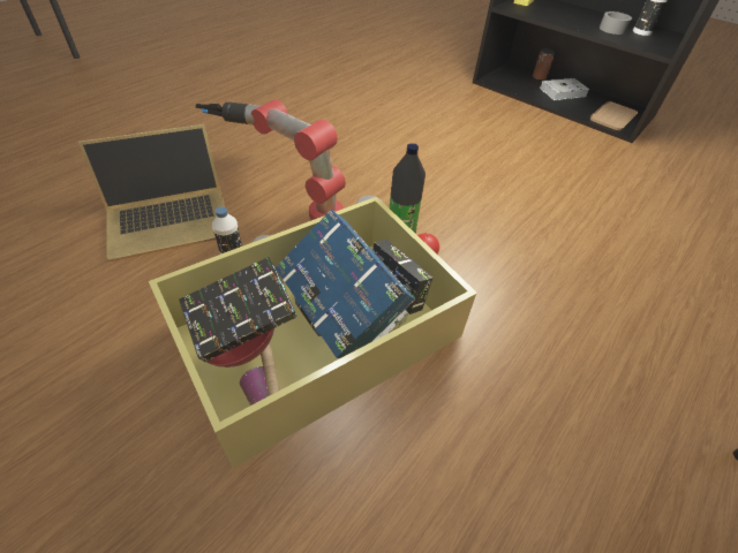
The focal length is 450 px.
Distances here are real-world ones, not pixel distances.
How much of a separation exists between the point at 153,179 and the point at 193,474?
900 millimetres

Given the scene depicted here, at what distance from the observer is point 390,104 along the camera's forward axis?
1.935 metres

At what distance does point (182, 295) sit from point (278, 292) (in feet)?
0.868

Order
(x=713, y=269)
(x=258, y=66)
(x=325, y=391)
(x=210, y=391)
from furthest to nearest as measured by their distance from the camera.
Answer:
(x=258, y=66)
(x=713, y=269)
(x=210, y=391)
(x=325, y=391)

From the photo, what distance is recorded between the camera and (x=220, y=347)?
0.898m

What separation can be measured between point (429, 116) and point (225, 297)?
1.299 metres

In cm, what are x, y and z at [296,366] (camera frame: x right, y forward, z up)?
(-16.7, 104.1, -21.0)

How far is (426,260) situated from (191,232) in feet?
2.295

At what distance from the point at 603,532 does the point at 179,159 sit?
55.81 inches

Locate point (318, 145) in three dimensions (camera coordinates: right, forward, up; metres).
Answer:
(-0.134, 1.196, 0.349)

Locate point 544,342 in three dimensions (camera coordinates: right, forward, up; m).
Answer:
(0.441, 1.125, -0.166)

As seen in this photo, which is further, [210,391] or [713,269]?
[713,269]

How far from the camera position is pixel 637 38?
5.581 ft

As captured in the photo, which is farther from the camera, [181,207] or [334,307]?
[181,207]

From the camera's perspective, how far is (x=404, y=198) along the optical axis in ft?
3.949

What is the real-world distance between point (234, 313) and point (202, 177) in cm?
67.9

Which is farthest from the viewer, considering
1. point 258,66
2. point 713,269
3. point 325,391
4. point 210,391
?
point 258,66

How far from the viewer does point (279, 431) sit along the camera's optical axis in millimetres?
894

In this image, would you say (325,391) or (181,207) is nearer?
(325,391)

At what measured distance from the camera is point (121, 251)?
49.22 inches

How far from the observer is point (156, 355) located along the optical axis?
104.7 centimetres

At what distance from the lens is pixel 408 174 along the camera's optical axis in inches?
45.54

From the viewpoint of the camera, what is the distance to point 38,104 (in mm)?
1792
